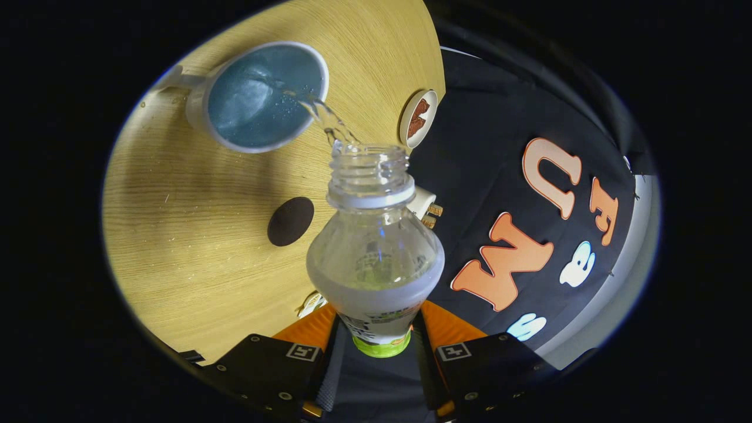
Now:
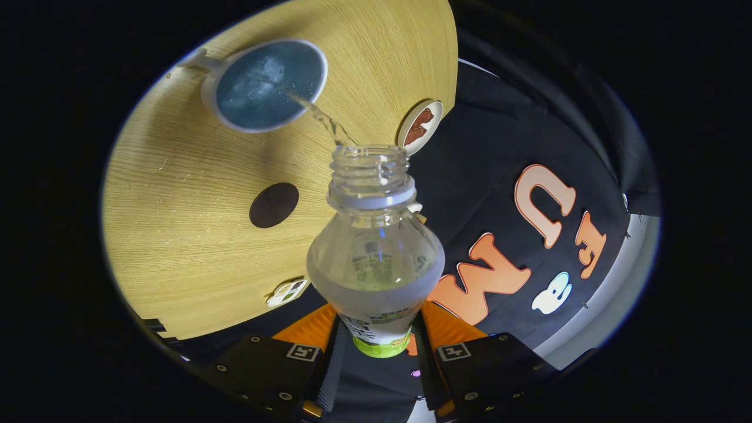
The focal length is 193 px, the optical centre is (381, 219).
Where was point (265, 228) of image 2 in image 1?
[286, 245]
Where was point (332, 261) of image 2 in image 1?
moved
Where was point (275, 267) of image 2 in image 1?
[301, 281]
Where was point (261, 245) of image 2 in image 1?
[284, 263]
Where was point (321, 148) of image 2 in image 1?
[327, 155]
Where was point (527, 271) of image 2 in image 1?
[550, 245]
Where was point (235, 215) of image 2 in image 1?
[254, 239]
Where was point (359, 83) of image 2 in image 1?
[352, 83]
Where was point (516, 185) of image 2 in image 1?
[523, 161]
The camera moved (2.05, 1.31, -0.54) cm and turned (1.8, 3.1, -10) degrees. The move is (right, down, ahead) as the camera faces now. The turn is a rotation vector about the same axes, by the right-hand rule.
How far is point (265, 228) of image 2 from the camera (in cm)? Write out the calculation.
In image 1: (286, 245)
Lens distortion: too large to triangulate
Estimated depth ≈ 33.4 cm
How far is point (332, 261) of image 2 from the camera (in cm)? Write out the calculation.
In image 1: it moved, so can't triangulate
Estimated depth ≈ 7.7 cm
